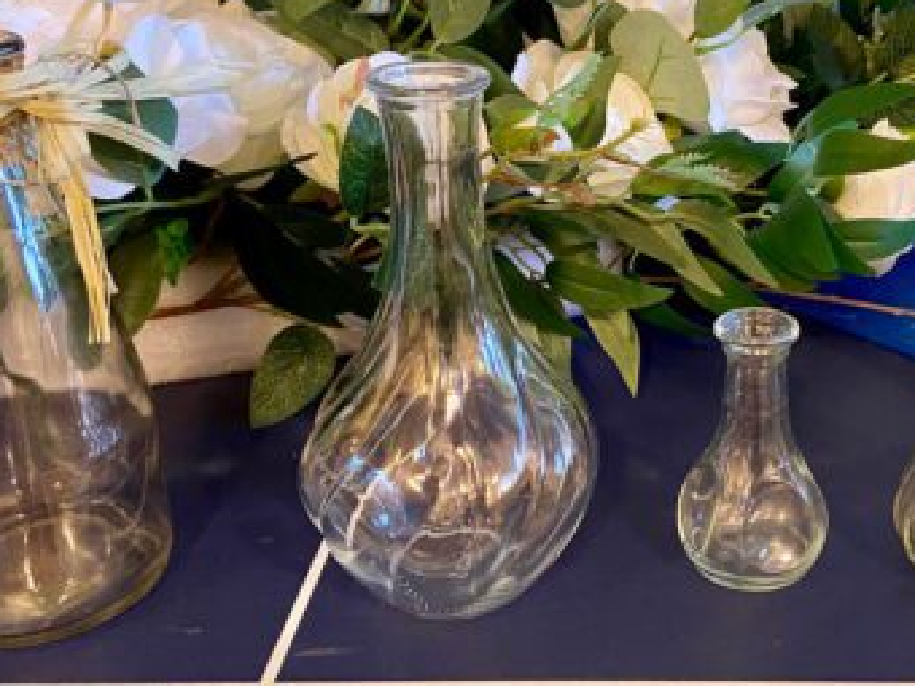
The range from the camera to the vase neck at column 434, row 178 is 65.0 centimetres.
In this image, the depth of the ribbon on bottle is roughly 64.0 centimetres.
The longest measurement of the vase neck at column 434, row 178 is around 8.7 centimetres.
